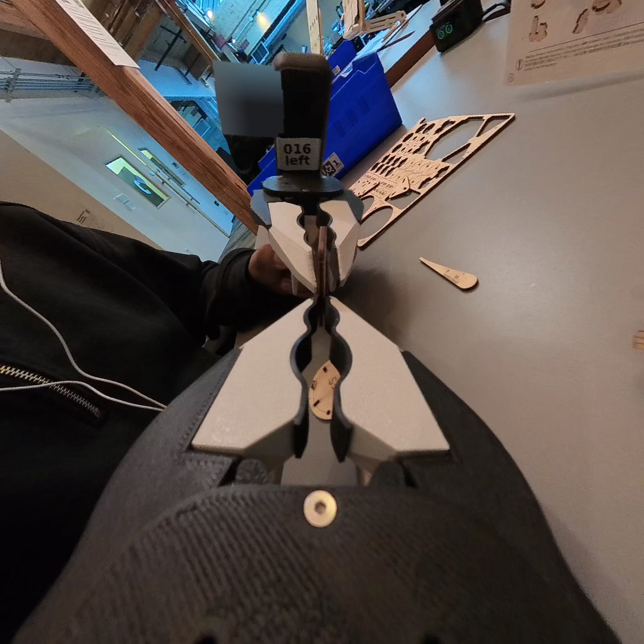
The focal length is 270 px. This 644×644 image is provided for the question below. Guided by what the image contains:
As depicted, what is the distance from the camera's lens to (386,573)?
0.139 feet

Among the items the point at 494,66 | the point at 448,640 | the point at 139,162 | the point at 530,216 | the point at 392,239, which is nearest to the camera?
the point at 448,640

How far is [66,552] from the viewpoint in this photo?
0.17 m

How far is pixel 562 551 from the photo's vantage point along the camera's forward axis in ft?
0.31

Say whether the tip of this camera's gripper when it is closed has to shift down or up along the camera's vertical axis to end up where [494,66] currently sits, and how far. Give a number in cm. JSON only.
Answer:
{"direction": "up", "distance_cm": 31.4}

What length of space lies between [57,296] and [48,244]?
2.76 inches

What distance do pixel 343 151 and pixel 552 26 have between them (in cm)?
29.2

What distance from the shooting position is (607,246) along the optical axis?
0.14 m

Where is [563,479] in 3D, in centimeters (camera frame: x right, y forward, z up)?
(9.3, 10.4, -6.1)

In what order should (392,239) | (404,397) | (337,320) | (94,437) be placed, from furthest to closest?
(392,239), (94,437), (337,320), (404,397)

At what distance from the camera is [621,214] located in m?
0.14

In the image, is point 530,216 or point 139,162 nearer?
point 530,216

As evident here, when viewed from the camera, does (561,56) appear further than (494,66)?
No

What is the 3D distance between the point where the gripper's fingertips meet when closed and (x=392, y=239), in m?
0.16

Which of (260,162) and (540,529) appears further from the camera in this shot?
(260,162)

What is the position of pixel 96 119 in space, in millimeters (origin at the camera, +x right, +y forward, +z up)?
(-3356, 4020, 3017)

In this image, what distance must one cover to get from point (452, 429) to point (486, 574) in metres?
0.03

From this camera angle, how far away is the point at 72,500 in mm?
176

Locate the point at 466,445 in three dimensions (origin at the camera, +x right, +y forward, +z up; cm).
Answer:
(3.5, 6.5, -3.0)

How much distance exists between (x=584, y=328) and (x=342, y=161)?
0.46m

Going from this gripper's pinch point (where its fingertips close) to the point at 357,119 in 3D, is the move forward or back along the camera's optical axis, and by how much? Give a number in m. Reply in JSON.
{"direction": "forward", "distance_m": 0.280}

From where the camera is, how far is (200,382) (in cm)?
8.1

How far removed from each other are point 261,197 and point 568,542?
0.858 ft

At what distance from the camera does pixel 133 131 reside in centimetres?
461.4

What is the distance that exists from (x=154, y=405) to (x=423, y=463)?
272 millimetres

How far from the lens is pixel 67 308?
0.806 feet

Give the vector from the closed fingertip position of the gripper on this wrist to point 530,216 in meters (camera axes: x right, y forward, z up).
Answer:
(0.141, 0.030, 0.057)
